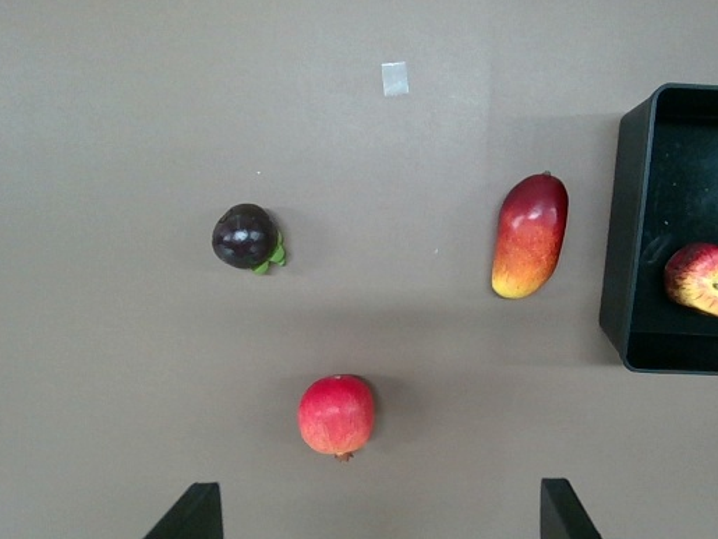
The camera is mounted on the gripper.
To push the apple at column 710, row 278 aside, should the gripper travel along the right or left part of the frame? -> right
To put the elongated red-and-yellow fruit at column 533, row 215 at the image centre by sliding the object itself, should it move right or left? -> left
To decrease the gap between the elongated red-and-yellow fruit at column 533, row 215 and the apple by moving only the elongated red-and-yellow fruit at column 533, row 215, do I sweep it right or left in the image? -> right
